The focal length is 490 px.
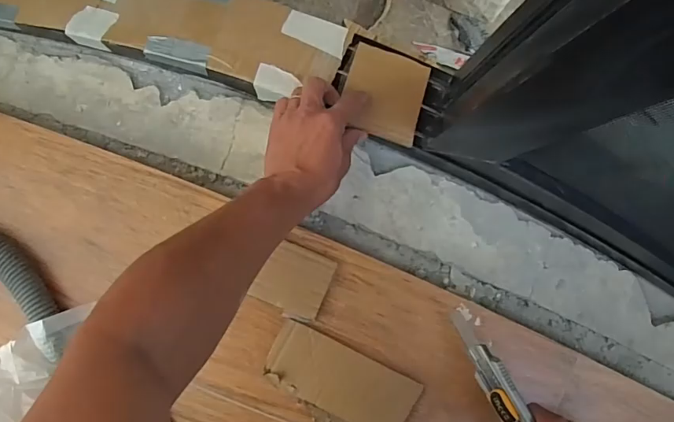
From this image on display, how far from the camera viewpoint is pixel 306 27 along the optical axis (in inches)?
20.30

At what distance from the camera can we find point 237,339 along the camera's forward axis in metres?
0.488

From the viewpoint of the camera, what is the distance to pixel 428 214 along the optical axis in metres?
0.561

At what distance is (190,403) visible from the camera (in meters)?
0.479

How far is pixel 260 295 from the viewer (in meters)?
0.491

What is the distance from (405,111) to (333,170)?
0.127 meters

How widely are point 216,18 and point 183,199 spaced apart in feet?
0.693

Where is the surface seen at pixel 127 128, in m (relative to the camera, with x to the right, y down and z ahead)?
(-0.251, -0.109, 0.544)

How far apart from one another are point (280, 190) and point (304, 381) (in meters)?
0.211

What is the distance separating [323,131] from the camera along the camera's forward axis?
44.0 centimetres

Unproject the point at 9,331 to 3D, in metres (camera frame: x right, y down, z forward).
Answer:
(-0.407, 0.128, 0.486)

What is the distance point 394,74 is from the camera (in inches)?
20.47

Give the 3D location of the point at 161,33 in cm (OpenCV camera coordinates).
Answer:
(-19.8, -21.3, 50.7)

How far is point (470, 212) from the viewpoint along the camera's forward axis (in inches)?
22.31

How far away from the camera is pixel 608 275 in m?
0.571
